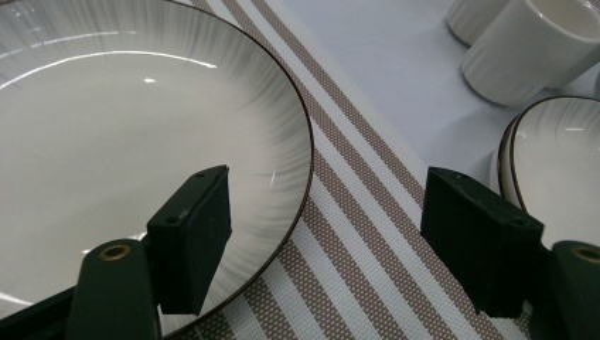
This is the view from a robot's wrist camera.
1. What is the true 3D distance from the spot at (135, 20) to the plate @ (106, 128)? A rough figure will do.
Estimated: 0.07 m.
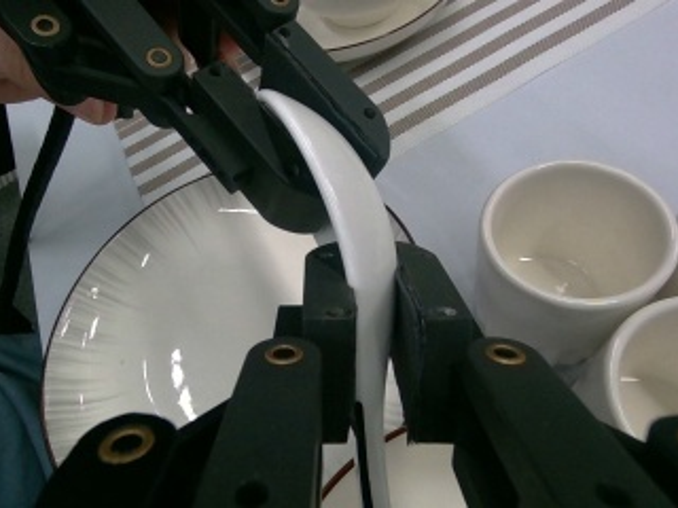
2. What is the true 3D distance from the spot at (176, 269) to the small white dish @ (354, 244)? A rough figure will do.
Estimated: 0.20 m.
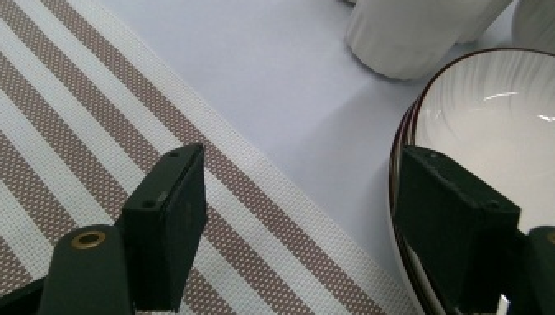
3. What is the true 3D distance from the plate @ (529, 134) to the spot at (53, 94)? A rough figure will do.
Estimated: 0.25 m.
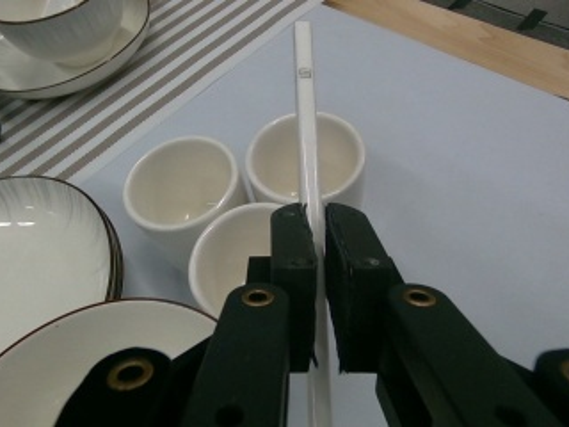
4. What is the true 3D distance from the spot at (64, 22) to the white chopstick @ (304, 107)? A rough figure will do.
Estimated: 0.29 m.
